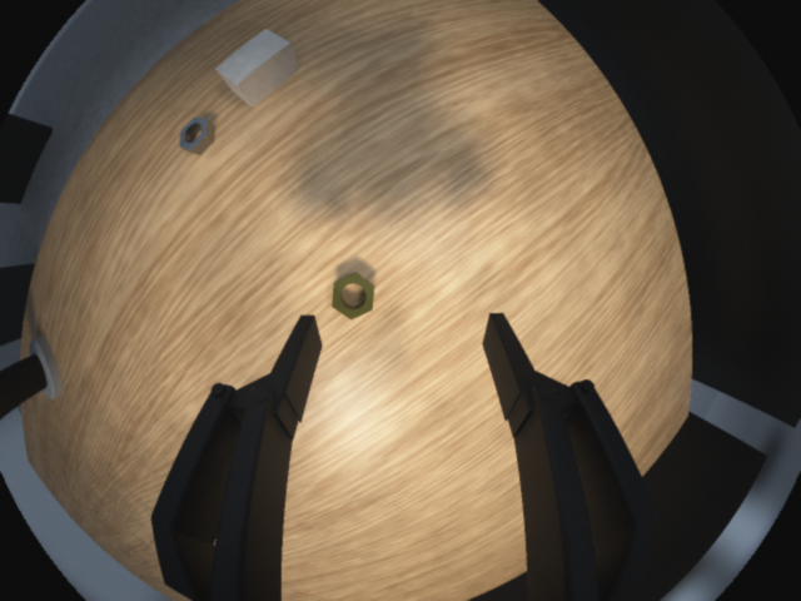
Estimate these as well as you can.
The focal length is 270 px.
- sideways move to the nut near (193,132): left 16.0 cm
- the nut near (343,307) left-right relation to gripper: left
- end effector lateral offset to the block near (259,66): left 9.3 cm
- sideways move to the spot at pixel (474,153): right 5.4 cm
- distance from fingertips to the spot at pixel (466,412): 14.3 cm
- the spot at pixel (502,18) L/R of the fingertips: right
- jaw tips to the nut near (193,132) forward along the tool axis: 10.9 cm
